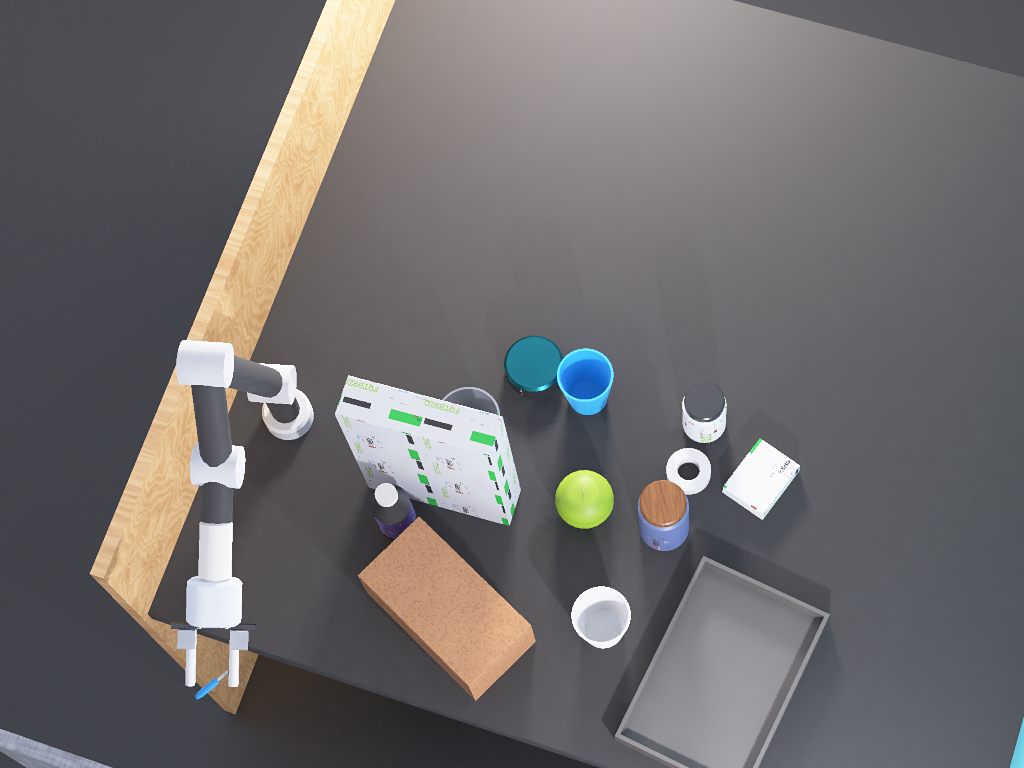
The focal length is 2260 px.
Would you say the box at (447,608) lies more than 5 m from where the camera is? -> No
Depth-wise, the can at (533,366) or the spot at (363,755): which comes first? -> can at (533,366)
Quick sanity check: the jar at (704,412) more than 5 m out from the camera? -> No
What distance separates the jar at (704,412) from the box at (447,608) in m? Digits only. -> 0.44
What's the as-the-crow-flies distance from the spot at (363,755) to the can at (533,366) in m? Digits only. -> 0.88
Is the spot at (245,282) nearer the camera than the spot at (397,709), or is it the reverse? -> spot at (245,282)
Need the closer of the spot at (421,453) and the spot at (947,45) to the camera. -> spot at (421,453)
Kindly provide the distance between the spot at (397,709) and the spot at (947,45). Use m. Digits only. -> 1.55
